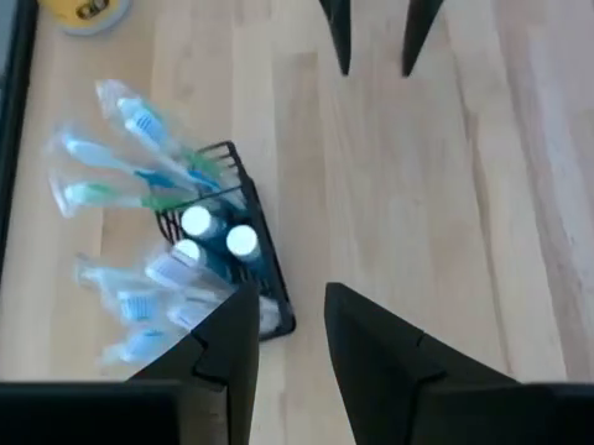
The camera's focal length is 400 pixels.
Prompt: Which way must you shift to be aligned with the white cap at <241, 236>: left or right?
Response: Left, I think.

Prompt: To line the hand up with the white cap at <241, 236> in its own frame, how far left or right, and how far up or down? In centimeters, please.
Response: Shift 1.8 cm left and 5.2 cm down.

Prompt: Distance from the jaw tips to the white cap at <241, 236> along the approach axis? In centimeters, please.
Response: Roughly 17.6 cm.

